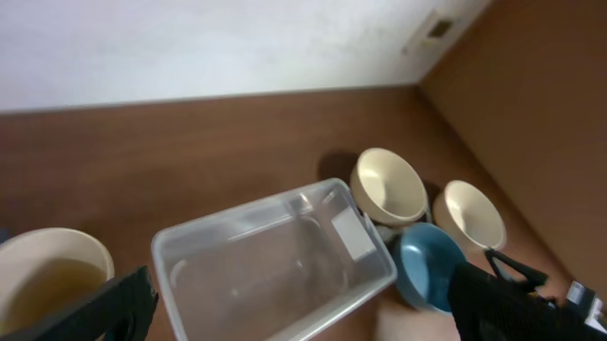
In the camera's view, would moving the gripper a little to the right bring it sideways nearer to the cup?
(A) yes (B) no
(B) no
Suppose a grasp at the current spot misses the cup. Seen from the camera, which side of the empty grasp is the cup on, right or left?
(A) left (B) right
(A) left
